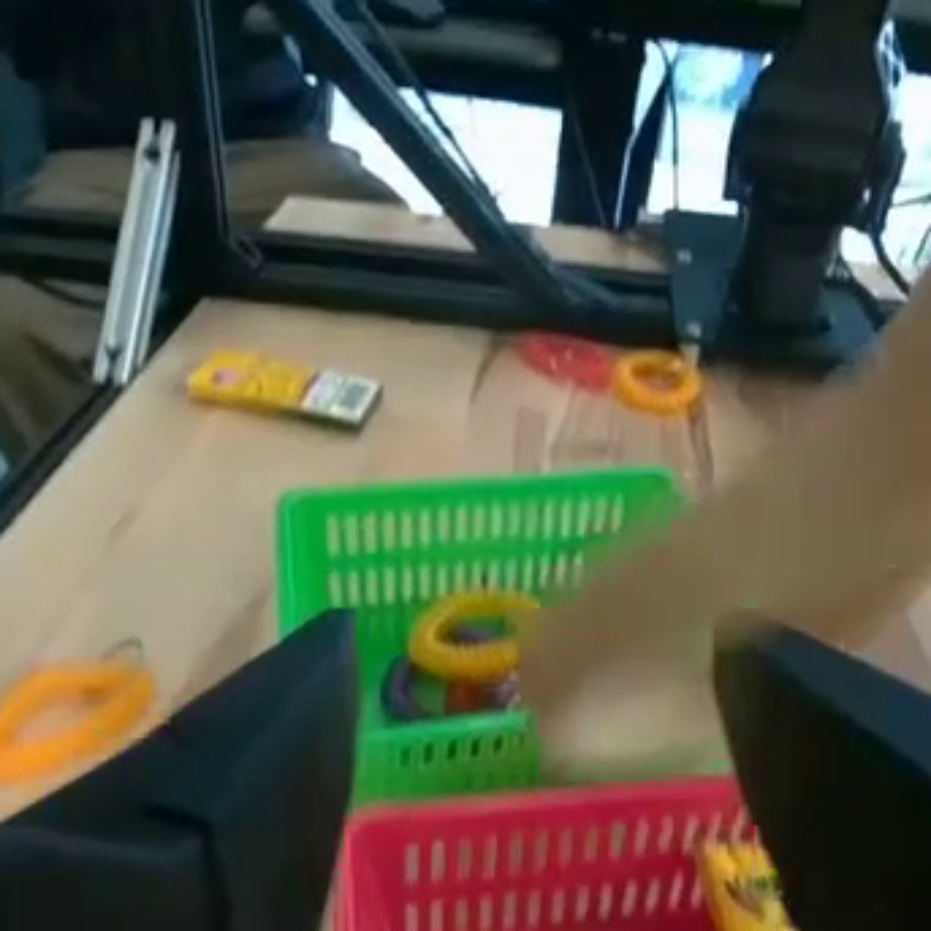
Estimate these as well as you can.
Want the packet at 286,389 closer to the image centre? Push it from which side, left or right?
left

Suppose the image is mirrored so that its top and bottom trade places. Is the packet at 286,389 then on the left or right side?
left

